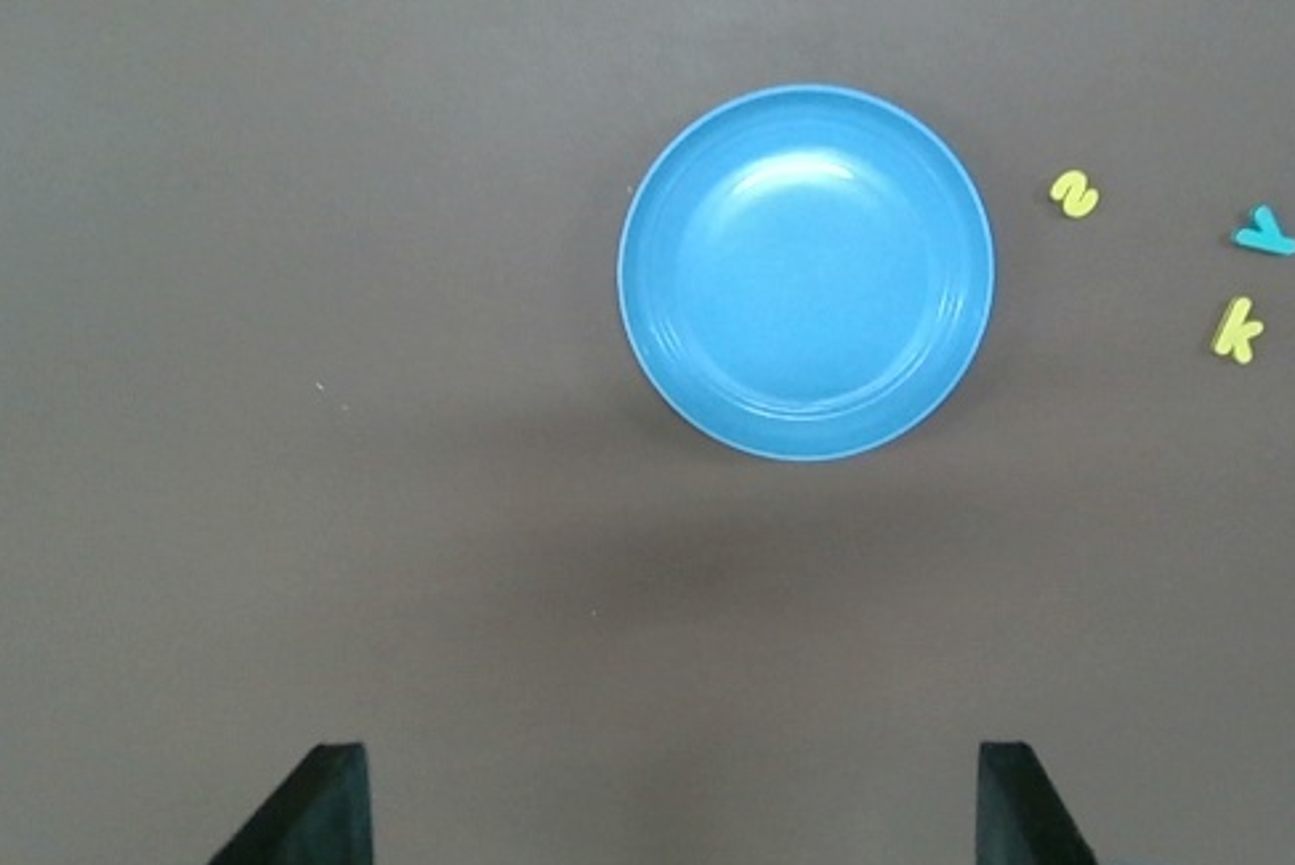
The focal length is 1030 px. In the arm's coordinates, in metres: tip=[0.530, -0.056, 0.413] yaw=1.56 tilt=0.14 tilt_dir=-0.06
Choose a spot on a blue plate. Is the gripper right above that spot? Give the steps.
Blue plate: at (807, 270)
Spot straight below the gripper: (727, 324)
Offset right in the picture ≈ 0.044 m
Offset up in the picture ≈ 0.027 m
Picture right, in the arm's axes = (cos(yaw), sin(yaw)) = (cos(1.56), sin(1.56)) = (0.011, 1.000)
Picture up, in the arm's axes = (-sin(yaw), cos(yaw)) = (-1.000, 0.011)
Move = offset right × picture right + offset up × picture up = 0.044 × (0.011, 1.000) + 0.027 × (-1.000, 0.011) = (-0.027, 0.044) m
Target = tip + move = (0.530, -0.056) + (-0.027, 0.044) = (0.503, -0.012) m
Length of the move = √((-0.027)² + 0.044²) = 0.052 m
Lined up (within 0.02 m)? 0.052 ≥ 0.02, so no
